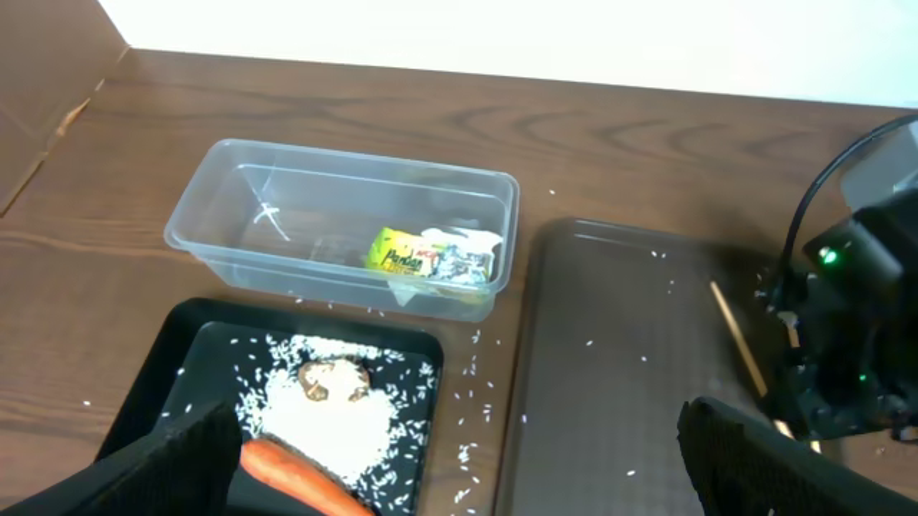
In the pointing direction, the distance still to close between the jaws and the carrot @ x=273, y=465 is 20.5 centimetres.
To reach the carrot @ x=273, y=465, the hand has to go left.
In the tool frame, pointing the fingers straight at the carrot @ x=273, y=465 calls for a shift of 16.1 centimetres left and 25.9 centimetres down.
